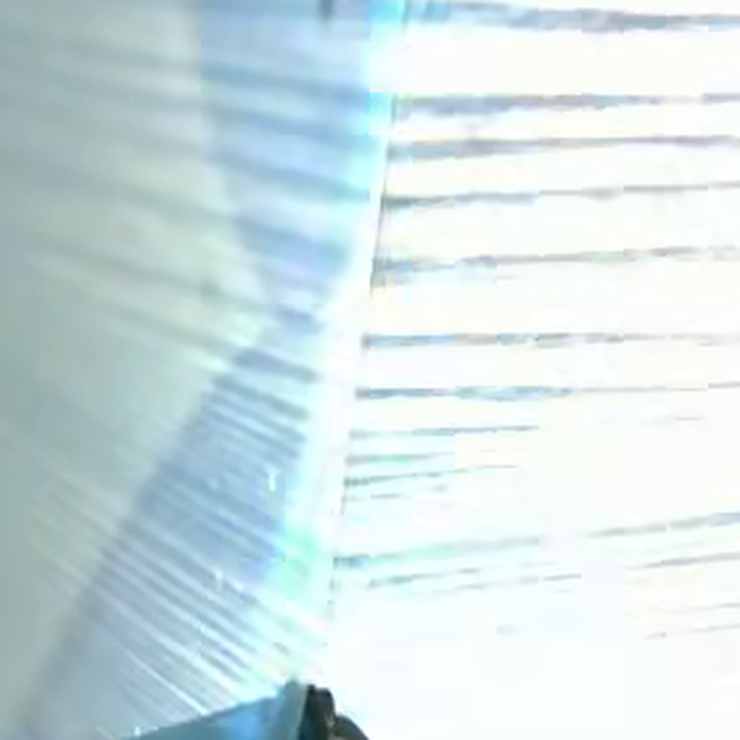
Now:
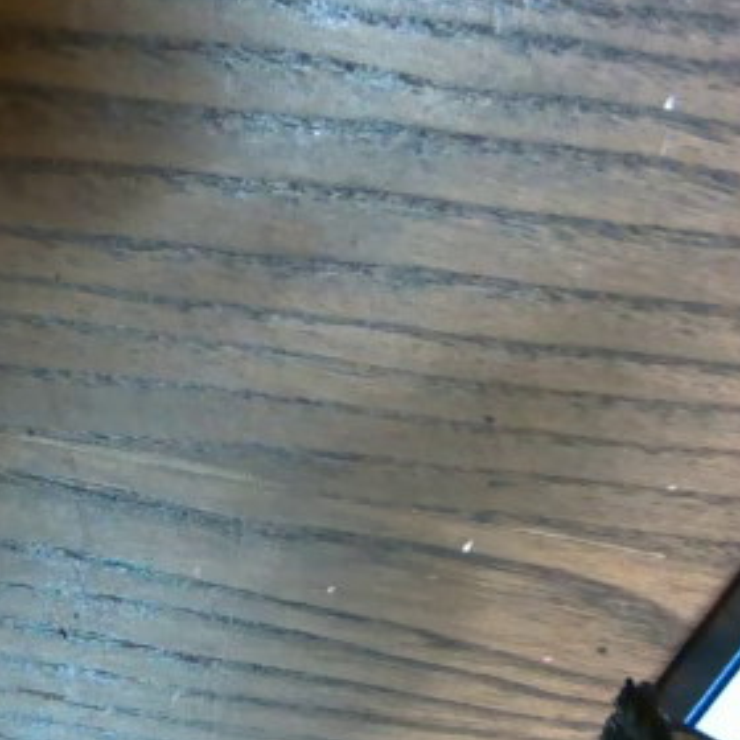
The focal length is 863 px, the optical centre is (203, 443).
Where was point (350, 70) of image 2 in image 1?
out of view
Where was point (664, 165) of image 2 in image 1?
out of view
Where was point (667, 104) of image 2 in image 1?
out of view
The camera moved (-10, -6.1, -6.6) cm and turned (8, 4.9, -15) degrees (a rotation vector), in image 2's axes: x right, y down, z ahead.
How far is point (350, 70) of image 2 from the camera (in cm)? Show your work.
In image 1: out of view, so can't triangulate
Depth: about 8.8 cm
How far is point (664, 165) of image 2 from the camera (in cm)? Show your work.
In image 1: out of view, so can't triangulate
Depth: about 9.7 cm
